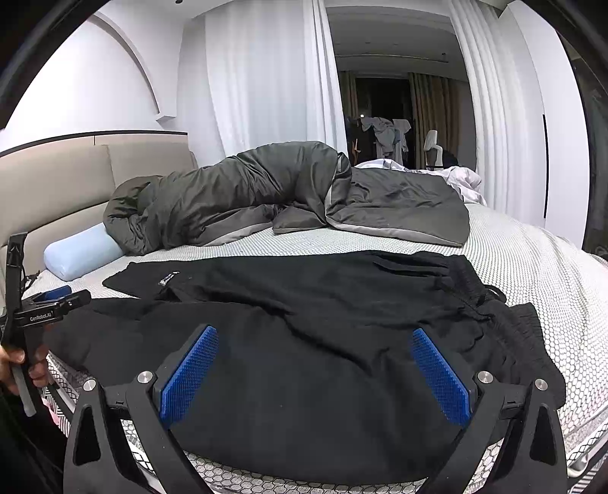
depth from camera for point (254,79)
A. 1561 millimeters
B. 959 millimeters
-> A
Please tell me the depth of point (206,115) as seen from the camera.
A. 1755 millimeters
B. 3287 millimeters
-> A
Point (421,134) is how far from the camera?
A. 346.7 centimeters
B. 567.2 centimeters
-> A
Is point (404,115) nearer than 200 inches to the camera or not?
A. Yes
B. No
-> A
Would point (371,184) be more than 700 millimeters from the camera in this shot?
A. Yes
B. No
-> A
